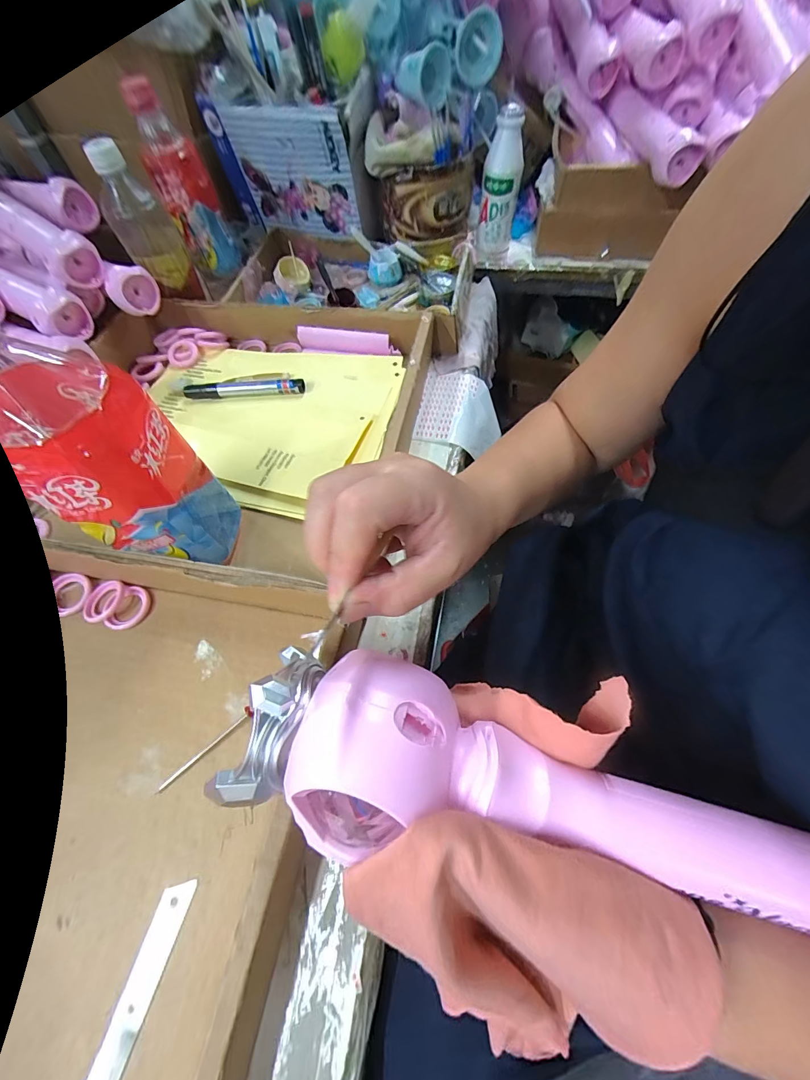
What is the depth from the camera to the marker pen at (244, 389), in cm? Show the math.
Opposite edges: (182, 392), (306, 386)
True size across the view ≈ 14.0 cm
Size in pixels = √((306 − 182)² + (392 − 386)²) = 124 px
Focal length ≈ 390 px
Depth = focal length × true size ÷ size in pixels = 390 × 14.0 ÷ 124 = 44.0 cm
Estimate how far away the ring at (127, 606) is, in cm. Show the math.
Opposite edges: (142, 587), (117, 631)
True size across the view ≈ 4.2 cm
Size in pixels = √((142 − 117)² + (631 − 587)²) = 51 px
Depth = focal length × true size ÷ size in pixels = 390 × 4.2 ÷ 51 = 32.1 cm
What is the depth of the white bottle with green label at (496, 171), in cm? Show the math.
Opposite edges: (514, 101), (488, 259)
True size across the view ≈ 21.8 cm
Size in pixels = √((514 − 488)² + (259 − 101)²) = 160 px
Depth = focal length × true size ÷ size in pixels = 390 × 21.8 ÷ 160 = 53.1 cm
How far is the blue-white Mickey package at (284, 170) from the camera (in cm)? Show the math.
Opposite edges: (204, 108), (364, 229)
True size across the view ≈ 24.9 cm
Size in pixels = √((364 − 204)² + (229 − 108)²) = 201 px
Depth = focal length × true size ÷ size in pixels = 390 × 24.9 ÷ 201 = 48.3 cm
